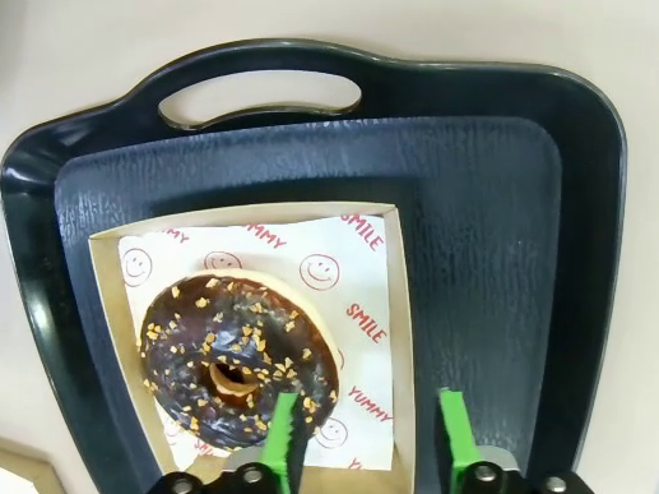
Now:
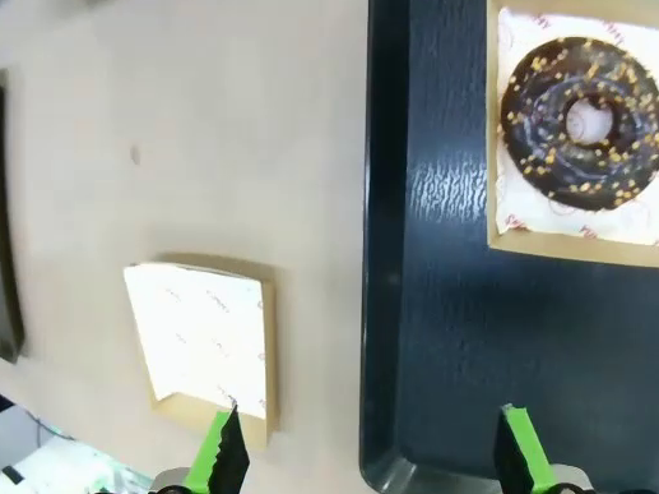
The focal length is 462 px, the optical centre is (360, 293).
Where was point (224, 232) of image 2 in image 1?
[0, 423]
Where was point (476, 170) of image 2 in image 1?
hidden
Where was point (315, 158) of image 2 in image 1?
[34, 373]
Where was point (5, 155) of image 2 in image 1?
out of view
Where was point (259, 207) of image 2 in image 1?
[13, 408]
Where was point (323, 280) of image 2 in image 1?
[81, 468]
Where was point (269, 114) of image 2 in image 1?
out of view
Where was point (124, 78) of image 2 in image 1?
out of view
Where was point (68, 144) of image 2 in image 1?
out of view
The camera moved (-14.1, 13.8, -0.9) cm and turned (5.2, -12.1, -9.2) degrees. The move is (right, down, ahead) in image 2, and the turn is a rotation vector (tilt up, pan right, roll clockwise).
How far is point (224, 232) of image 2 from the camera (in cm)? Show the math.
Same point in image 1: (0, 423)
Lens distortion: too large to triangulate
Depth by eye ≈ 34.3 cm
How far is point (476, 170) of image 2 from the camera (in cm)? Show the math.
Same point in image 1: hidden, so can't triangulate
Depth by eye ≈ 26.4 cm
